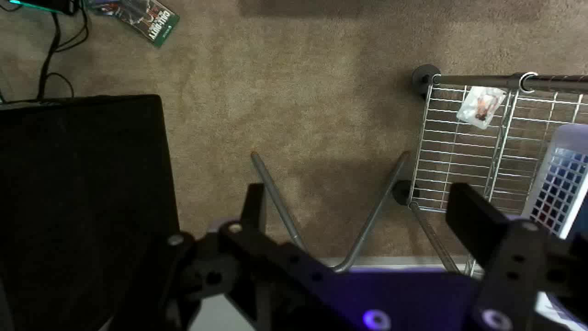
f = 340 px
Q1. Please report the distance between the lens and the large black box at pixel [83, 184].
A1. 806 millimeters

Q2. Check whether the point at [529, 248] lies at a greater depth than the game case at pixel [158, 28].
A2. Nope

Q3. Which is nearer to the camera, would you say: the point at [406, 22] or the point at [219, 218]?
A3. The point at [406, 22]

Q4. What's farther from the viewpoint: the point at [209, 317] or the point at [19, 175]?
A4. The point at [209, 317]

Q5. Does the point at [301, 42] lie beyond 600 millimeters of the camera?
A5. Yep

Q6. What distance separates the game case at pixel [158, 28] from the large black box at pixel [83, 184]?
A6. 571 millimeters

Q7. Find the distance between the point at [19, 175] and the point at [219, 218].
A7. 715 millimeters

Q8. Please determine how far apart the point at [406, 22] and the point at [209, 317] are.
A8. 1126 millimeters

